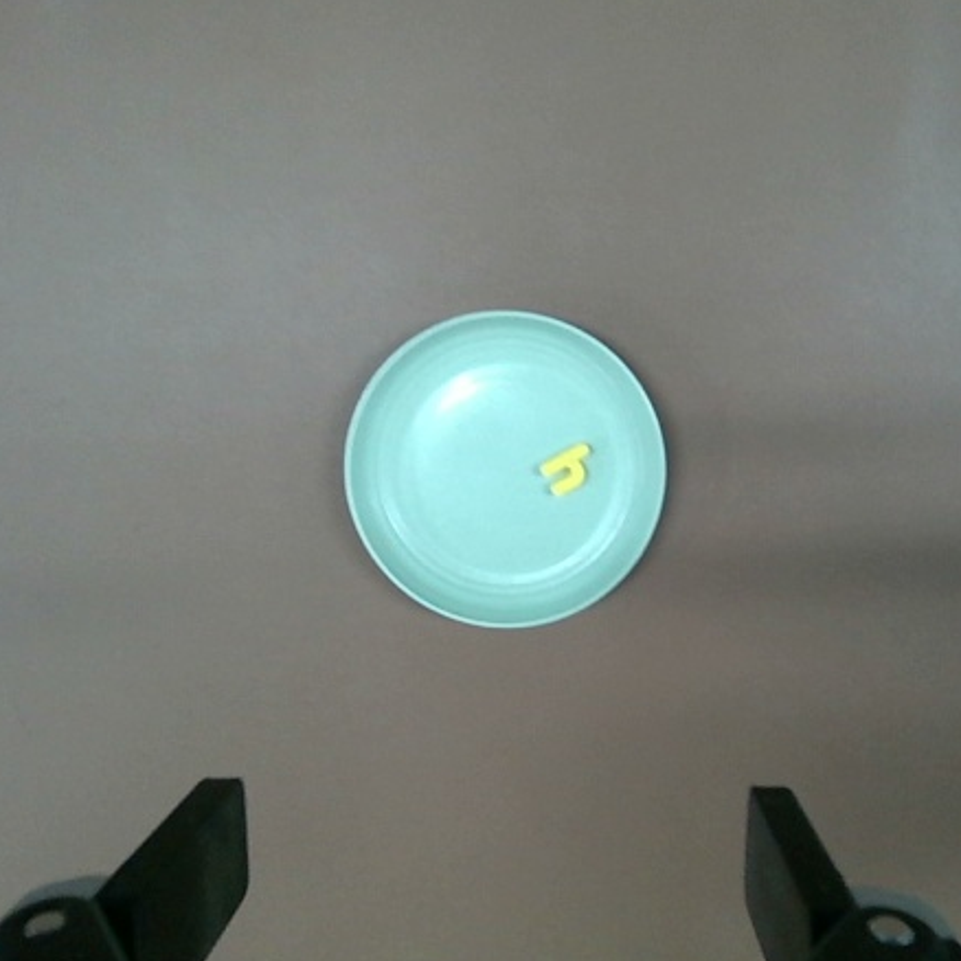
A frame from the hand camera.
Operator: Tell me how to nudge the arm so it's aiming right at the green plate seen at <459, 518>. Answer in a sentence.
Robot: To point right at the green plate seen at <459, 518>, I need to shift 5.2 centimeters left and 1.9 centimeters up.
Operator: I need the approach-axis distance from the fingertips to the green plate seen at <459, 518>. Answer in a sentence.
Robot: In the pointing direction, the distance still to close between the jaws and the green plate seen at <459, 518> is 39.7 centimeters.
